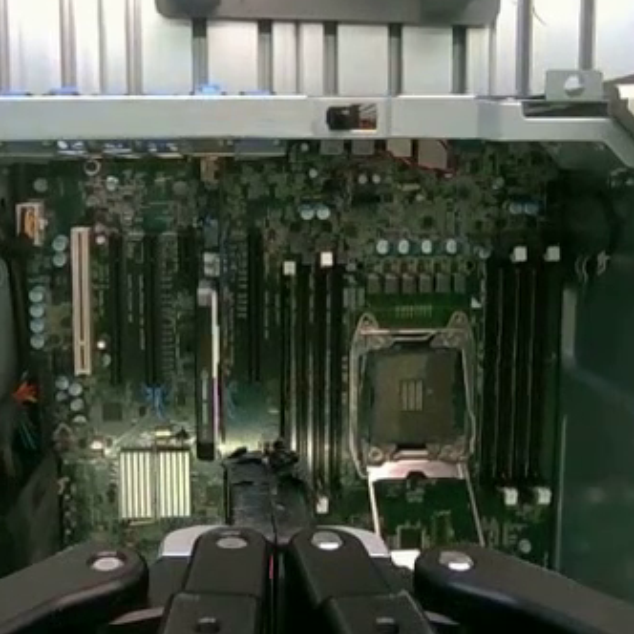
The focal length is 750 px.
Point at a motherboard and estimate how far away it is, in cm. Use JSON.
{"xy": [283, 338], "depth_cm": 45.3}
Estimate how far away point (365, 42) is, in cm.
45.9
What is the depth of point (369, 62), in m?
0.460
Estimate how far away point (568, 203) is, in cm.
44.5
